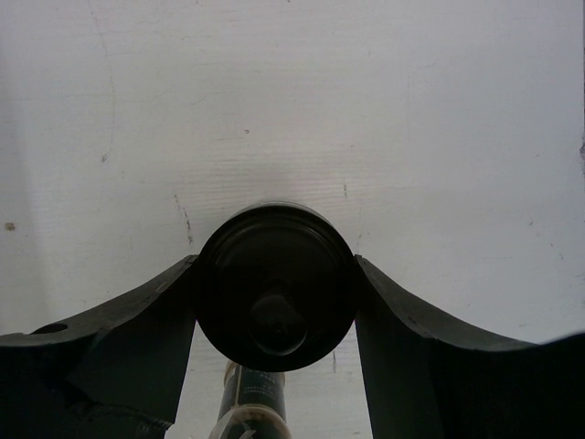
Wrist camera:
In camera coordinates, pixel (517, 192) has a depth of 24.8 cm.
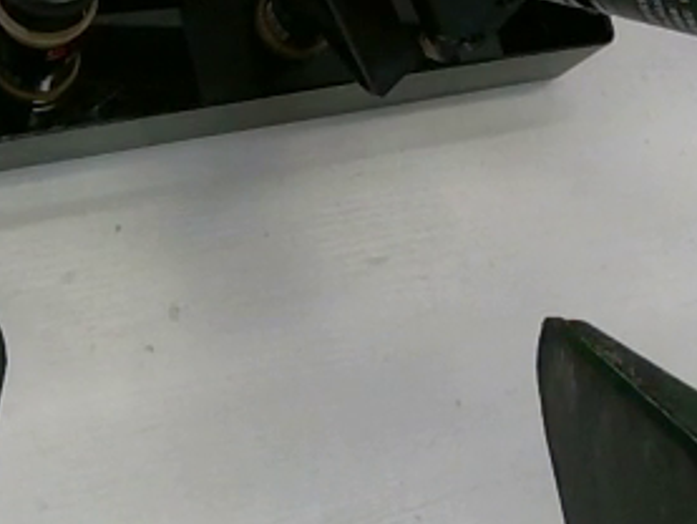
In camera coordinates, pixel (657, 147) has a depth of 55.2 cm.
